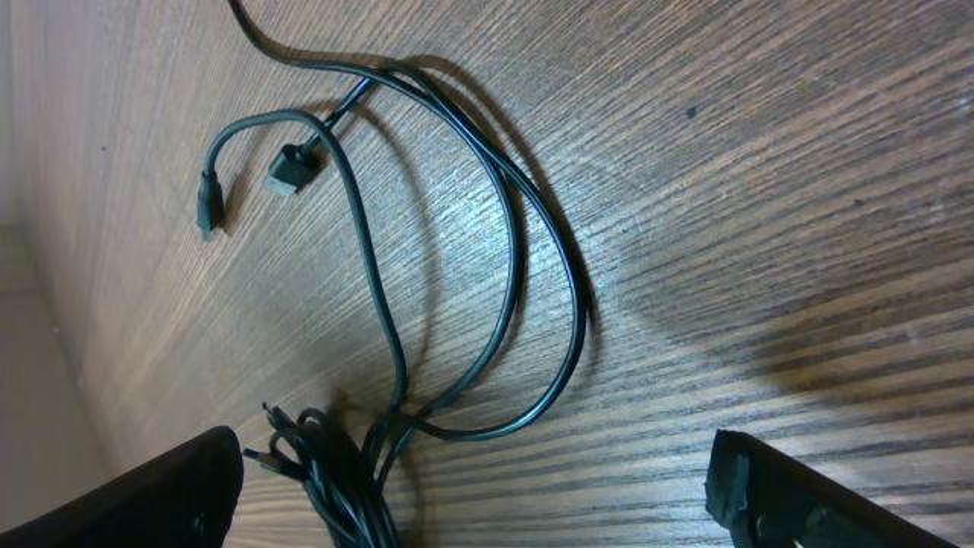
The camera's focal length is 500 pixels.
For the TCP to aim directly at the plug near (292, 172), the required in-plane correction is 0.078 m left and 0.025 m up.
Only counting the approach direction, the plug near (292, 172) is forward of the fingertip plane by 0.127 m.
